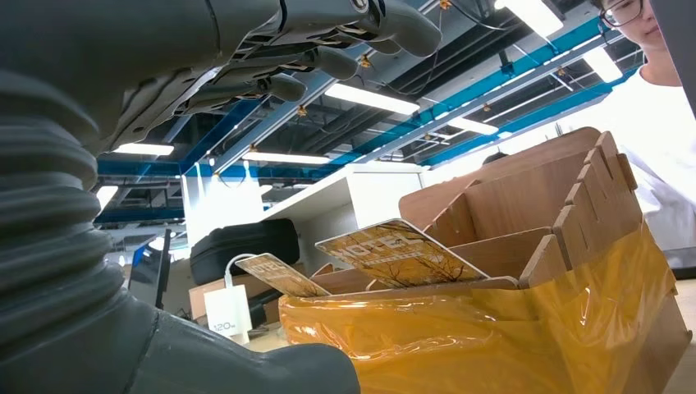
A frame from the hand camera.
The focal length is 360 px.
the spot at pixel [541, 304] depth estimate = 11.3 cm
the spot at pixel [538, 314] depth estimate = 11.3 cm
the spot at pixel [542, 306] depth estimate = 11.3 cm
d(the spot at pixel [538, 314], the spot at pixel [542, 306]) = 0.3 cm
